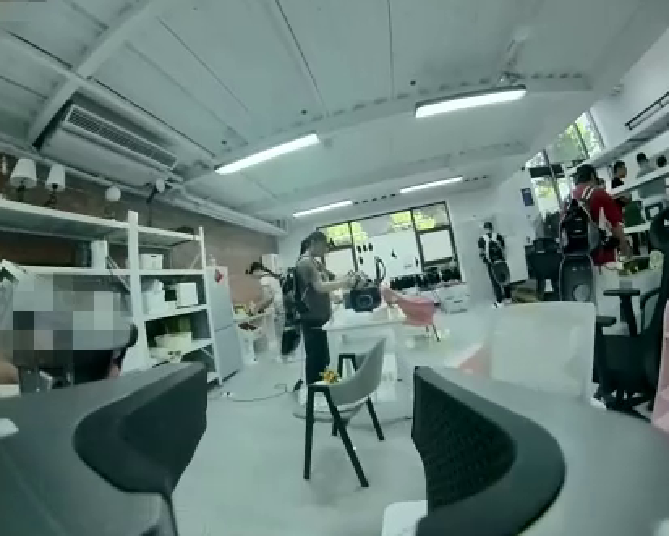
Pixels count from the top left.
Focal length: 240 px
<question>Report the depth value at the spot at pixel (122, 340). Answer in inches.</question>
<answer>~7.2 inches</answer>
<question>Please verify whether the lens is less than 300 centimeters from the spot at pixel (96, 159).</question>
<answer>yes</answer>
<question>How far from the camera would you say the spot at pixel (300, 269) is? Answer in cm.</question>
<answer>~213.0 centimeters</answer>
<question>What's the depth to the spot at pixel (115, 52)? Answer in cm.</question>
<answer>~93.0 centimeters</answer>
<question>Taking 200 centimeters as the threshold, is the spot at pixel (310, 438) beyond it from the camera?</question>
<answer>no</answer>
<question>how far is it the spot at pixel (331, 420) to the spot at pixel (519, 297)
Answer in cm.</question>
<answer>~493.0 centimeters</answer>
